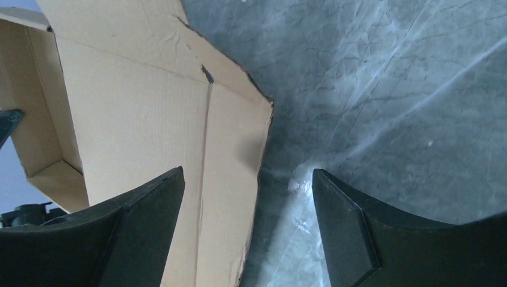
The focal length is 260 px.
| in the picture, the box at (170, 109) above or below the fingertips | above |
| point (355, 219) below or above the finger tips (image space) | below |
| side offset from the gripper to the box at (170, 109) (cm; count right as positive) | -6 |
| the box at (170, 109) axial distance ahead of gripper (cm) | 6 |
